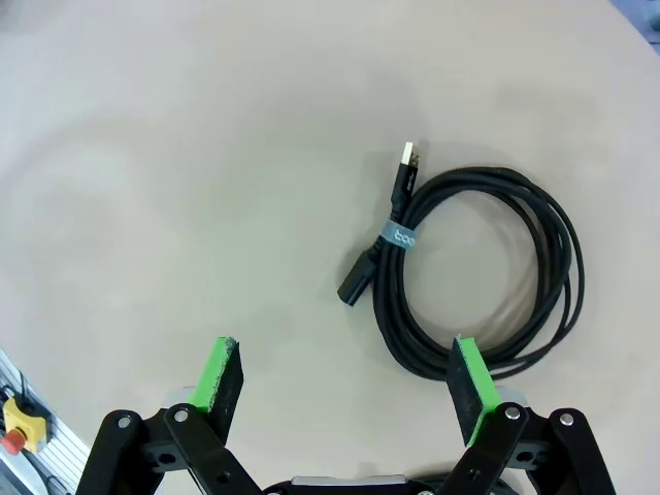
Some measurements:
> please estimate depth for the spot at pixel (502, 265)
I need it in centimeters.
Approx. 22.1 centimeters.
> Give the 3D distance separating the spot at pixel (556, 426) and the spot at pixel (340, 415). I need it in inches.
Approx. 7.3 inches.
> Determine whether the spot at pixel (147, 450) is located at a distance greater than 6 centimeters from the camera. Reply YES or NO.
YES.
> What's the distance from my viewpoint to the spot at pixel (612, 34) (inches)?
Approx. 7.4 inches.
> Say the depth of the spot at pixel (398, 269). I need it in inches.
Approx. 8.5 inches.
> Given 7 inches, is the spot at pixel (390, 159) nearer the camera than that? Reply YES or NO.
NO.
